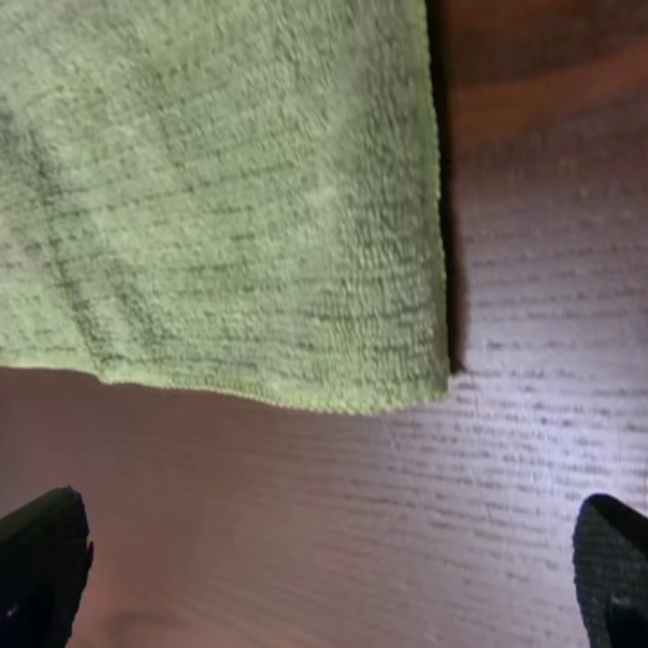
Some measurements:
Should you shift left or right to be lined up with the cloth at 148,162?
Left.
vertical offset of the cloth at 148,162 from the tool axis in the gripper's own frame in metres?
0.043m up.
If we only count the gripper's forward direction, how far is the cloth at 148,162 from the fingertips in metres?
0.102m.
